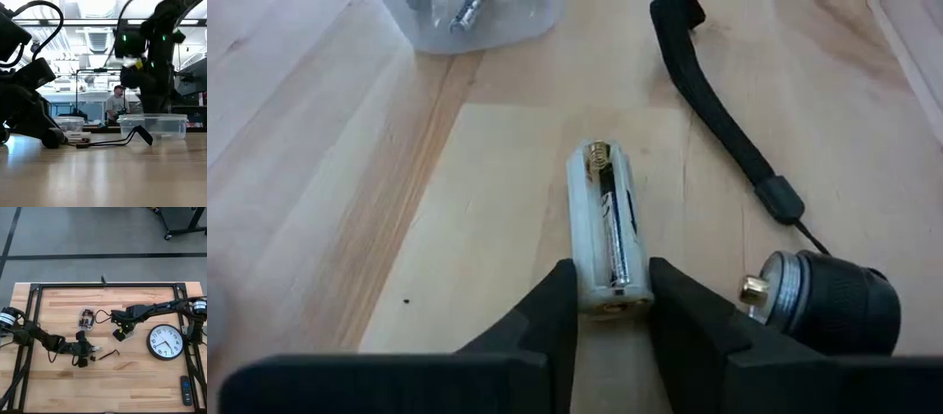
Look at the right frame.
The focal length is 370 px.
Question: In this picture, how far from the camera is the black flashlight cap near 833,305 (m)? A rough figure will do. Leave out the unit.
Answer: 0.08

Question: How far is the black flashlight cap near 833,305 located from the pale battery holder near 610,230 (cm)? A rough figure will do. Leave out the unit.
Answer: 6

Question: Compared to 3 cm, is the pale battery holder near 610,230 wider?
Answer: no

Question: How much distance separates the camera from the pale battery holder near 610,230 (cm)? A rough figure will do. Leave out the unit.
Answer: 10

